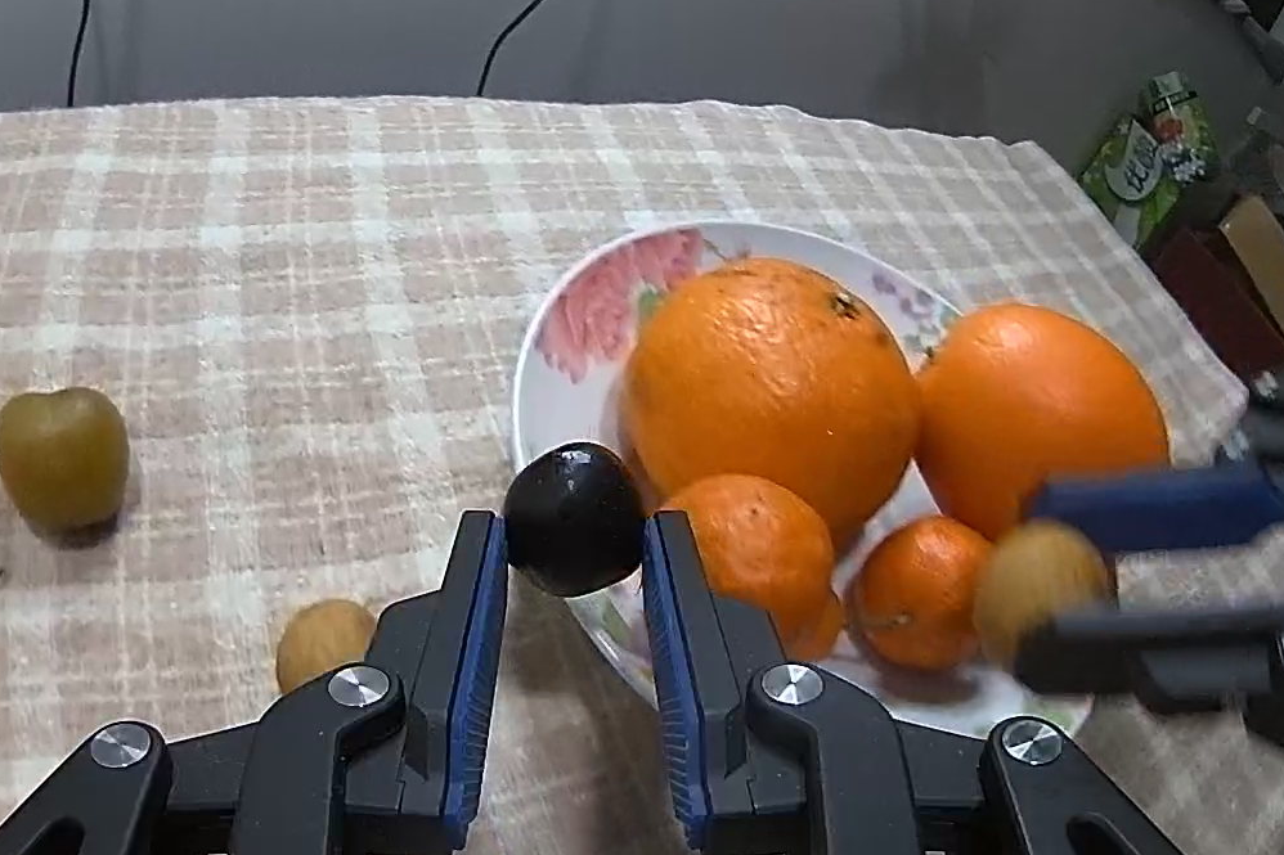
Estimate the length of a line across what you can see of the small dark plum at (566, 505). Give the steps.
True span: about 2.3 cm
Edge pixels: (548, 451), (595, 590)
Apparent span = sqrt((595 - 548)^2 + (590 - 451)^2) = 147 px
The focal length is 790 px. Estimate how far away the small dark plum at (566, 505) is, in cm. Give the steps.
Depth = focal length * true span / apparent span = 790 * 2.3 / 147 = 12.4 cm
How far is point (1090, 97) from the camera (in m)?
0.680
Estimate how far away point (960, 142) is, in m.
0.440
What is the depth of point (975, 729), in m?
0.147
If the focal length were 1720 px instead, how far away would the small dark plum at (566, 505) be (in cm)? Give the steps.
Depth = focal length * true span / apparent span = 1720 * 2.3 / 147 = 26.9 cm
